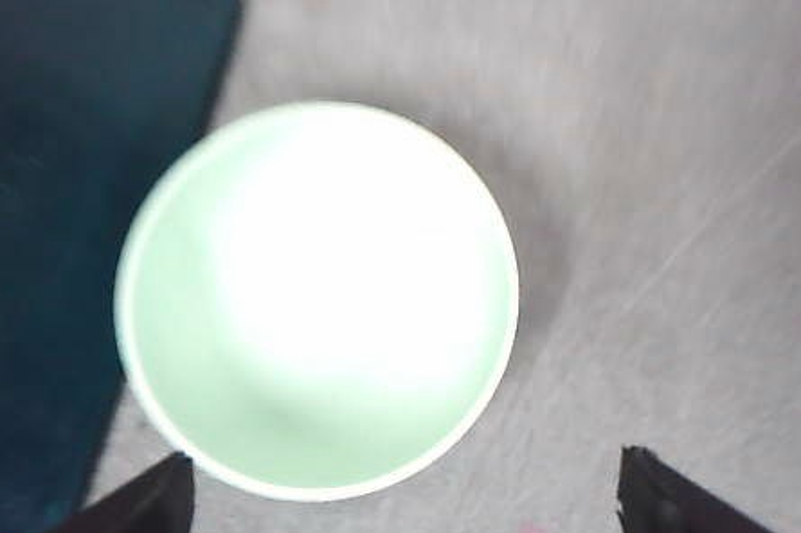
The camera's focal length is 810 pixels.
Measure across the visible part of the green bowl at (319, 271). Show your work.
Real size ≈ 13.6 cm
Edge pixels: (316, 103), (316, 499)
Apparent size = 499 - 103 = 396 px
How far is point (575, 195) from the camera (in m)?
0.331
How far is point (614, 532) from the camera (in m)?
0.308
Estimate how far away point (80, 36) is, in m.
0.347
